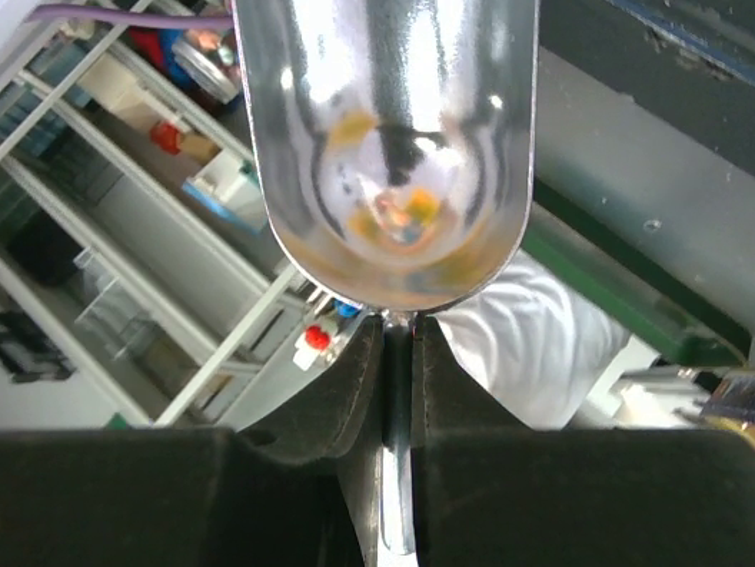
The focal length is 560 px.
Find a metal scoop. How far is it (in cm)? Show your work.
Position in the image: (386, 16)
Edge pixels: (252, 129), (532, 129)
Apparent size = 532 - 252 = 280 px
True size ~ 6.6 cm
Depth = focal length * true size / apparent size = 560 * 6.6 / 280 = 13.2 cm
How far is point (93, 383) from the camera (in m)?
2.068
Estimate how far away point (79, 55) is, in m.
2.343
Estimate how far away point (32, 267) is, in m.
2.397
